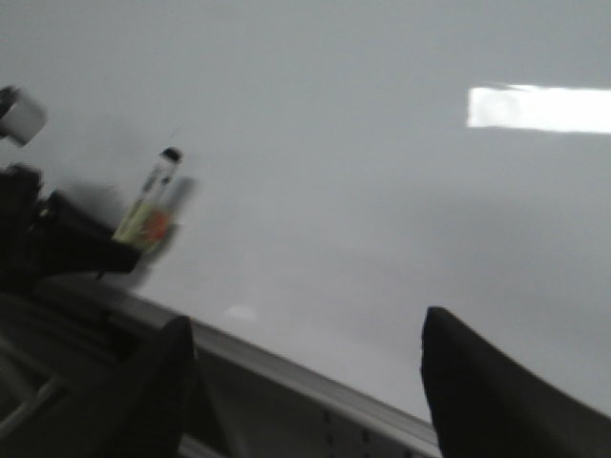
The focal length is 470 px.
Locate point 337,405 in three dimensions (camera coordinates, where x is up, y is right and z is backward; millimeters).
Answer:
(-125, 19, -315)

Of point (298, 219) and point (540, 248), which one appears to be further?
point (298, 219)

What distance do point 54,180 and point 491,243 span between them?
40.8 centimetres

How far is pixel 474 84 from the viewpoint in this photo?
32.7 centimetres

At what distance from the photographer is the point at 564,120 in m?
0.30

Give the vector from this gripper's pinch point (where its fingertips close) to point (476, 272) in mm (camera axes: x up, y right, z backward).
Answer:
(-2, 107, -185)

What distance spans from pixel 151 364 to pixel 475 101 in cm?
29.7

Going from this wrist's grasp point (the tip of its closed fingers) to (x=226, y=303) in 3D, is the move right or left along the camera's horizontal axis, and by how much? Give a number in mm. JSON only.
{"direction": "left", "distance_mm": 66}

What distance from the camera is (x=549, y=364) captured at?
278 mm

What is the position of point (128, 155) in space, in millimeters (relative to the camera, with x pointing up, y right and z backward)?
(60, -169, -439)

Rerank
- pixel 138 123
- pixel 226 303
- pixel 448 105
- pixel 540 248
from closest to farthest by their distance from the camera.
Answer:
pixel 540 248 → pixel 448 105 → pixel 226 303 → pixel 138 123

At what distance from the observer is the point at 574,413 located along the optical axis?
0.07 meters

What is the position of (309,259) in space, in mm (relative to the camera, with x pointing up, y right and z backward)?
(-30, 0, -348)

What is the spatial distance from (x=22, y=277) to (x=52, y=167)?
0.17 m

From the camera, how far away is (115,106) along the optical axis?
0.46 metres

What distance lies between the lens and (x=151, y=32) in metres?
0.46

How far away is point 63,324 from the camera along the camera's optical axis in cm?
61.6

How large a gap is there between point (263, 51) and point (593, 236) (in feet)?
0.94

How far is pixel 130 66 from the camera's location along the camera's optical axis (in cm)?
45.9

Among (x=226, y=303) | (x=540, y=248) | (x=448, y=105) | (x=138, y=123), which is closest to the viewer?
(x=540, y=248)

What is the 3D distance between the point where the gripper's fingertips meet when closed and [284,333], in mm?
233

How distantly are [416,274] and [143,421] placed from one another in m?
0.26

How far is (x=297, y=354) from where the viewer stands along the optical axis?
13.24 inches

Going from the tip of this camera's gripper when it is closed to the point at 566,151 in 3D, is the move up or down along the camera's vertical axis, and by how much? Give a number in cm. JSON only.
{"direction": "up", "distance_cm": 7.5}

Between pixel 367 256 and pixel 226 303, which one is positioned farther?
pixel 226 303

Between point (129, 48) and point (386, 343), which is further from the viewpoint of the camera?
point (129, 48)

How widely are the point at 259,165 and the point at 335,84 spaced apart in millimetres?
89
